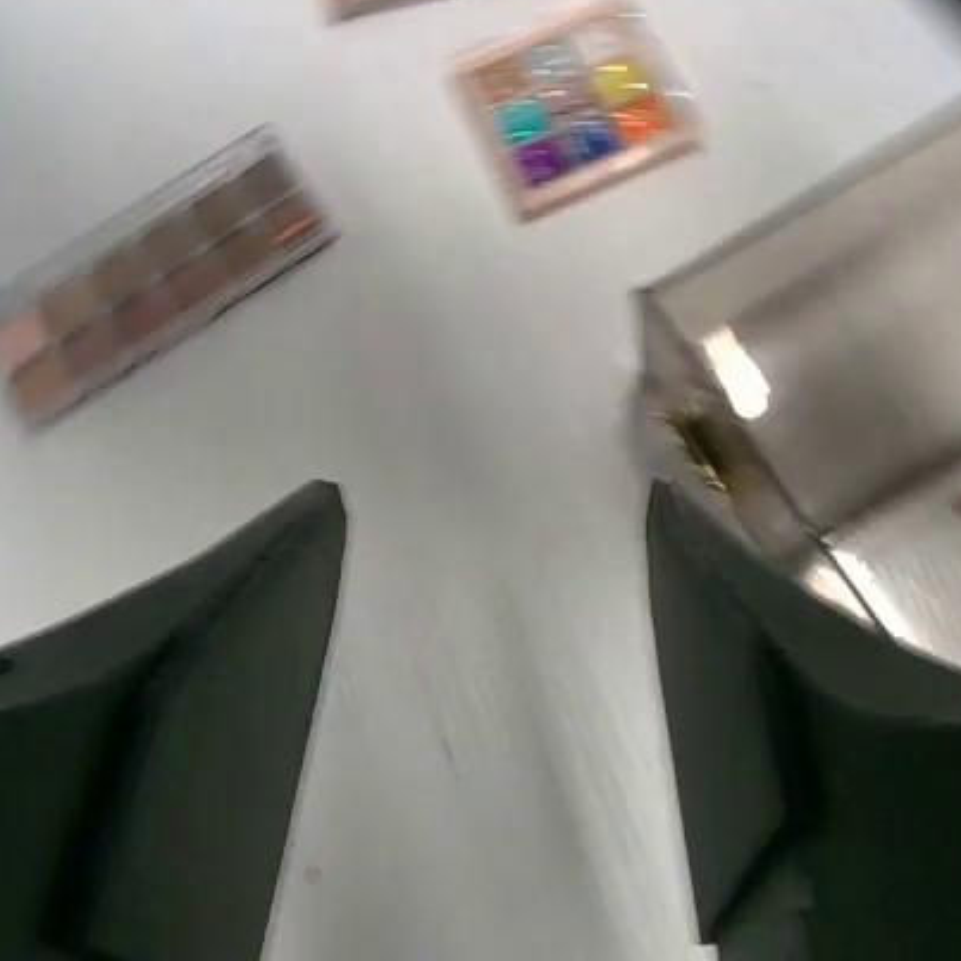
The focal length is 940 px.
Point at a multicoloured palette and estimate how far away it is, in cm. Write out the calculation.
Position in the image: (575, 108)
Opposite edges: (486, 142), (659, 67)
Size in pixels = sqrt((659 - 486)^2 + (142 - 67)^2) = 189 px
Real size ≈ 6.9 cm
Depth = focal length * real size / size in pixels = 940 * 6.9 / 189 = 34.3 cm
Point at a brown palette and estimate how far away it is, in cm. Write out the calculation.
Position in the image: (127, 292)
Opposite edges: (1, 369), (297, 184)
Size in pixels = sqrt((297 - 1)^2 + (369 - 184)^2) = 349 px
Real size ≈ 12.3 cm
Depth = focal length * real size / size in pixels = 940 * 12.3 / 349 = 33.1 cm
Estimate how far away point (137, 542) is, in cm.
30.9
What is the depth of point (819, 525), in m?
0.287
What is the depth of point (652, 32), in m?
0.349
